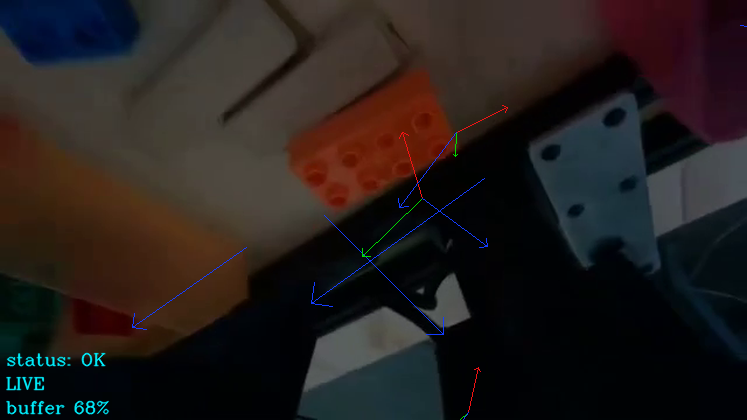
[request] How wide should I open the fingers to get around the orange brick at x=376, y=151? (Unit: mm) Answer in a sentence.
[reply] The width across the orange brick at x=376, y=151 works out to 37 mm.
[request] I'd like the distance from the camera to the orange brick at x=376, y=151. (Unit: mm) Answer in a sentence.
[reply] Relative to the camera, the orange brick at x=376, y=151 sits at a depth of 153 mm.
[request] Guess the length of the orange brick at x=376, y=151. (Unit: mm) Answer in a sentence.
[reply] Tip to tip, the orange brick at x=376, y=151 measures about 62 mm.
